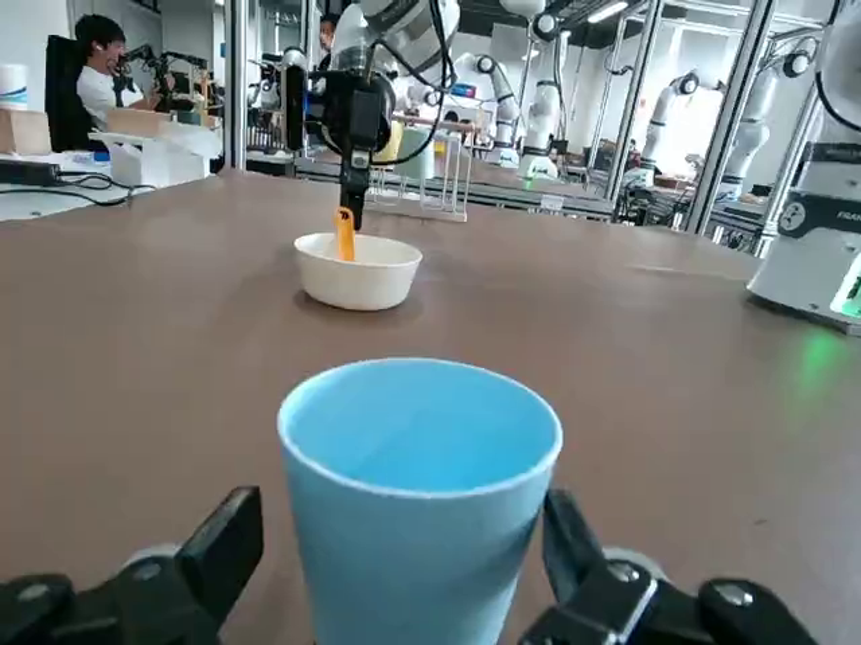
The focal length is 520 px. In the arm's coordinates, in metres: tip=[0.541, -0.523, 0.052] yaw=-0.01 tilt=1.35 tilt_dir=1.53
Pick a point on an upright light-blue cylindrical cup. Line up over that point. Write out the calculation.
Upright light-blue cylindrical cup: pixel (419, 445)
Going straight down, the gripper lands at: (389, 632)
Gap right in the image ≈ 0.004 m
Gap up in the image ≈ 0.026 m
Image right, in the arm's axes = (cos(yaw), sin(yaw)) = (cos(-0.01), sin(-0.01)) = (1.000, -0.010)
Image up, in the arm's axes = (-sin(yaw), cos(yaw)) = (0.010, 1.000)
Move = gap right × image right + gap up × image up = 0.004 × (1.000, -0.010) + 0.026 × (0.010, 1.000) = (0.004, 0.026) m
Target = tip + move = (0.541, -0.523) + (0.004, 0.026) = (0.545, -0.497) m
Distance to move = √(0.004² + 0.026²) = 0.026 m
Lined up already (within 0.02 m)? 0.026 ≥ 0.02, so no
